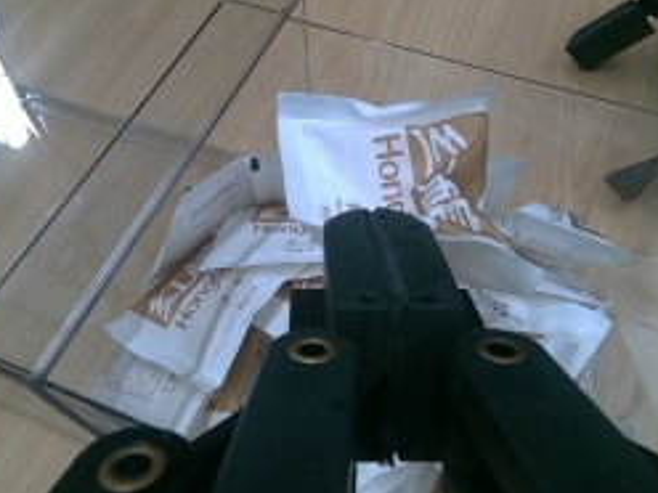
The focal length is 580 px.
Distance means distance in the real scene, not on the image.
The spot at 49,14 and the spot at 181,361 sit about 185 millimeters from each other.
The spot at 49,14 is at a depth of 259 millimeters.
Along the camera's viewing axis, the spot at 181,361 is 183 millimeters out.
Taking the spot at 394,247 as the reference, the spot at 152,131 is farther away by 72 millimeters.
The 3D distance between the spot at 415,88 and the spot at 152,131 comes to 94 millimeters.
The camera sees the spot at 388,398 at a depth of 83 millimeters.
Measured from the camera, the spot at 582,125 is 194 millimeters away.
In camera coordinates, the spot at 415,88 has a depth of 205 millimeters.
